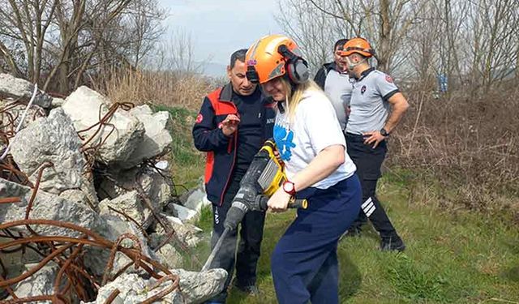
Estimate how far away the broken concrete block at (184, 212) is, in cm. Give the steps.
Edge pixels: (170, 208), (198, 219)
True size ≈ 30.9 cm
Size in pixels = √((198 - 170)² + (219 - 208)²) = 30 px
Focal length ≈ 530 px
Depth = focal length × true size / size in pixels = 530 × 30.9 / 30 = 545.9 cm
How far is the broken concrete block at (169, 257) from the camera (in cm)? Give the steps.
Edge pixels: (161, 247), (178, 267)
True size ≈ 21.8 cm
Size in pixels = √((178 - 161)² + (267 - 247)²) = 26 px
Depth = focal length × true size / size in pixels = 530 × 21.8 / 26 = 444.4 cm
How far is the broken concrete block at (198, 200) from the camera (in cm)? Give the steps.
Edge pixels: (186, 207), (205, 192)
True size ≈ 26.9 cm
Size in pixels = √((205 - 186)² + (207 - 192)²) = 24 px
Depth = focal length × true size / size in pixels = 530 × 26.9 / 24 = 594.0 cm
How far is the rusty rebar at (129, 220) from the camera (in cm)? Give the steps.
Edge pixels: (108, 204), (147, 234)
True size ≈ 40.0 cm
Size in pixels = √((147 - 108)² + (234 - 204)²) = 49 px
Depth = focal length × true size / size in pixels = 530 × 40.0 / 49 = 432.7 cm
